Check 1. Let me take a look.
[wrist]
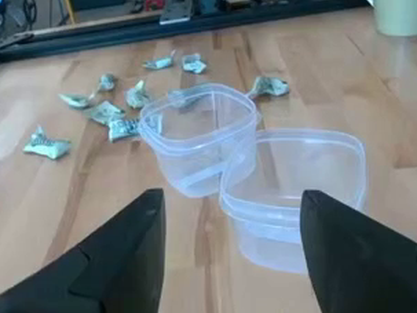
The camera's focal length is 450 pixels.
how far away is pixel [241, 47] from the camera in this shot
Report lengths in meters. 0.442 meters
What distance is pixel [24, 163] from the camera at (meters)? 0.344 meters
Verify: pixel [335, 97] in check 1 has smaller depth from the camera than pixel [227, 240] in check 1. no
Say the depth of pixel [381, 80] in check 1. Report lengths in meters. 0.355 meters
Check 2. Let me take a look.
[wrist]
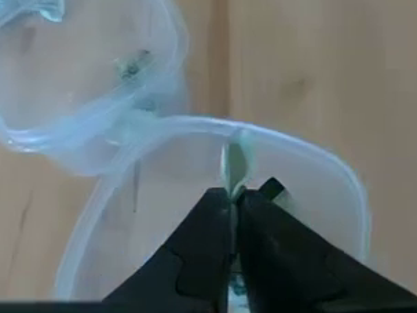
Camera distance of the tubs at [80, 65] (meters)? 0.247 meters
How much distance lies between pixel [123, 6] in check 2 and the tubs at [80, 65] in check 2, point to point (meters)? 0.047 meters
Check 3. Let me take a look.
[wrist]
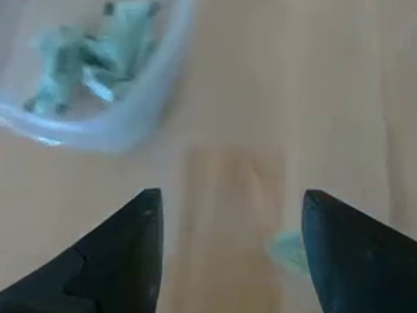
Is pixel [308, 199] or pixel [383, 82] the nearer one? pixel [308, 199]
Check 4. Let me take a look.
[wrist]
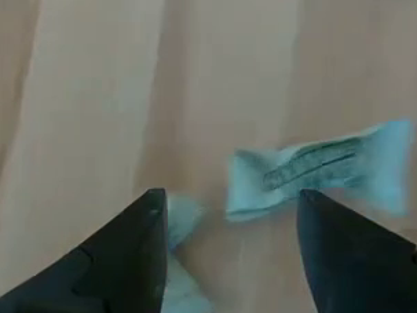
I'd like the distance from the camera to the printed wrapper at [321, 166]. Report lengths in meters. 0.141 meters
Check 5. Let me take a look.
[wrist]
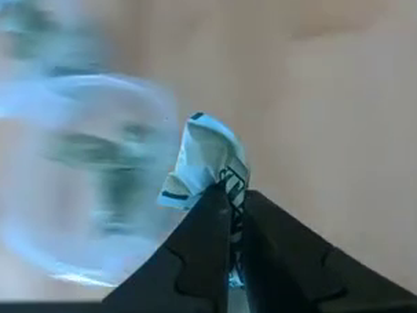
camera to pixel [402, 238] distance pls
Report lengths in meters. 0.178 meters
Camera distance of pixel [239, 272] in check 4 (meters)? 0.150 meters
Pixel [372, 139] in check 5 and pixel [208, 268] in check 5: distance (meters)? 0.144 meters
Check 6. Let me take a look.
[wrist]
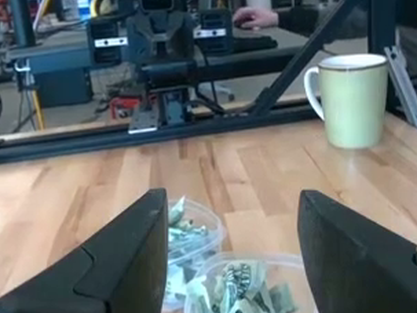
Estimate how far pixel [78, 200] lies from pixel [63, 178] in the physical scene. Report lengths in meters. 0.059 meters
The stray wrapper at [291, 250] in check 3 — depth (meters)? 0.182 meters
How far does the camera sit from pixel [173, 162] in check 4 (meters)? 0.150 meters
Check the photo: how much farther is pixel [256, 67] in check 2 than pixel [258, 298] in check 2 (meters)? 0.136 meters
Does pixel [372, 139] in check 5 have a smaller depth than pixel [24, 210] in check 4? no
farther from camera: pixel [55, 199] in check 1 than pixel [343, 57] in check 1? no
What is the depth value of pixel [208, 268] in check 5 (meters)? 0.068 meters
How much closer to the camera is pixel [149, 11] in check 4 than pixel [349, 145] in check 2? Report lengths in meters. 0.044 meters
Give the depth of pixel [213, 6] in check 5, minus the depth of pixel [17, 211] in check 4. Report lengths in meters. 0.101 meters
